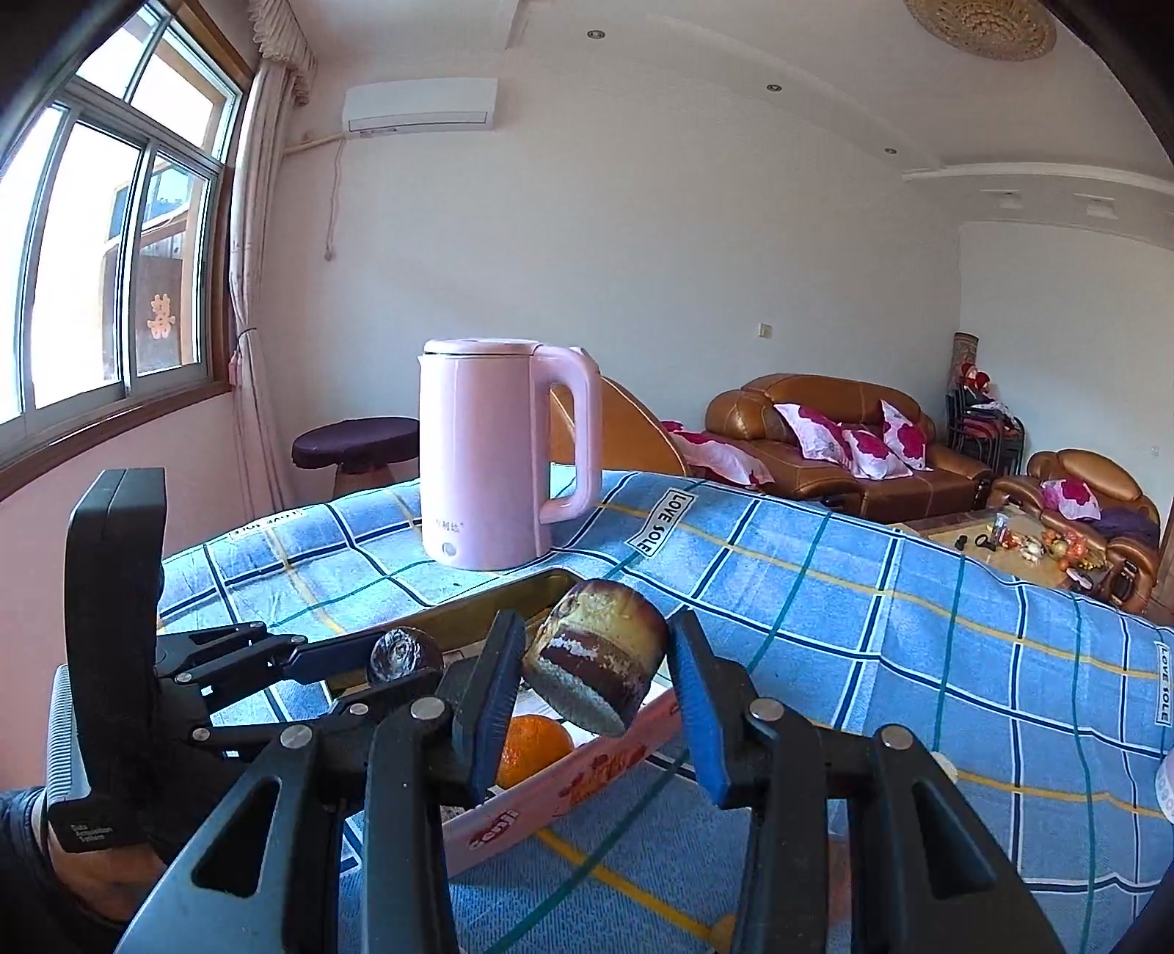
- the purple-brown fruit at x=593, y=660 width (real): 0.03 m
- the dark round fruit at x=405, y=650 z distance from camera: 0.18 m
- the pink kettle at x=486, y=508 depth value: 0.41 m
